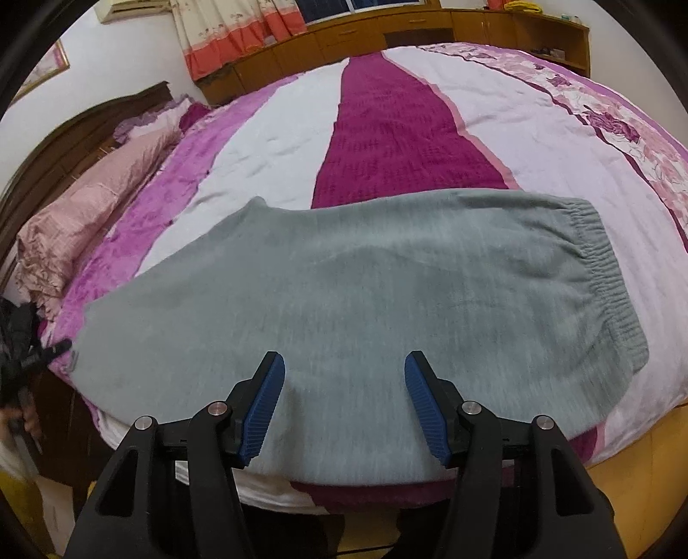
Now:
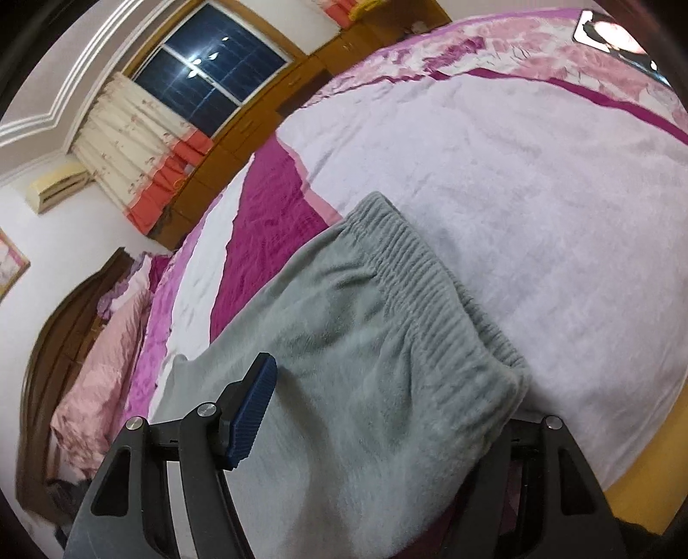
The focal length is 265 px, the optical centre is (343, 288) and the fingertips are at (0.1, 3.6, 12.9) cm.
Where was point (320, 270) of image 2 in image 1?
[538, 221]
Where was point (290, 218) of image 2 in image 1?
[445, 143]
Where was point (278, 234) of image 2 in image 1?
[431, 149]
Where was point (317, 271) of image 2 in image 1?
[535, 220]
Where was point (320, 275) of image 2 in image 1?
[536, 225]
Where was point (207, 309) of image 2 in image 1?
[305, 169]
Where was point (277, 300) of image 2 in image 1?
[471, 211]
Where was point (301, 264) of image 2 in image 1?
[515, 200]
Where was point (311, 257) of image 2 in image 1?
[528, 205]
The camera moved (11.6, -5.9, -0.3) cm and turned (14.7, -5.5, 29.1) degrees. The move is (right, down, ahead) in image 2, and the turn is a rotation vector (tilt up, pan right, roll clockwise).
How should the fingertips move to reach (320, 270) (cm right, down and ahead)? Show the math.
In image 1: (538, 221)
Lens distortion: too large to triangulate
Estimated depth ≈ 13.7 cm
Right of the camera = (x - centre x) × depth / focal length = (320 - 343) × 13.7 / 265 = -1.2 cm
Down from the camera = (y - centre y) × depth / focal length = (270 - 288) × 13.7 / 265 = -0.9 cm
From the fingertips = (right, down, depth) - fingertips = (-1.2, -0.9, 13.7) - (0.1, 3.6, 12.9) = (-1.3, -4.5, 0.8) cm
Is that point where the fingertips would close? no
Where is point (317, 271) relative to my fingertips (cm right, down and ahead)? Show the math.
In image 1: (535, 220)
Lens distortion: too large to triangulate
Estimated depth ≈ 13.7 cm
Right of the camera = (x - centre x) × depth / focal length = (317 - 343) × 13.7 / 265 = -1.3 cm
Down from the camera = (y - centre y) × depth / focal length = (271 - 288) × 13.7 / 265 = -0.9 cm
From the fingertips = (right, down, depth) - fingertips = (-1.3, -0.9, 13.7) - (0.1, 3.6, 12.9) = (-1.4, -4.5, 0.8) cm
Is that point where the fingertips would close? no
